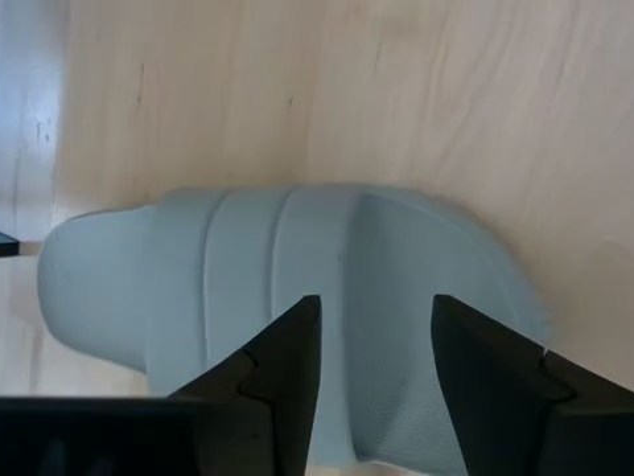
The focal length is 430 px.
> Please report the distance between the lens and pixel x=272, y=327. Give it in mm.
84 mm.
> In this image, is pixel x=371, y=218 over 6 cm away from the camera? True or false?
True.
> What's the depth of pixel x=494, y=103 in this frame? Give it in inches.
5.8 in.
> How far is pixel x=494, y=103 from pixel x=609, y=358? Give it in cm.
9.2 cm.
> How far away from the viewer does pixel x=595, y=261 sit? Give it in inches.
5.3 in.
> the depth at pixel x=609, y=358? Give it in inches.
5.2 in.
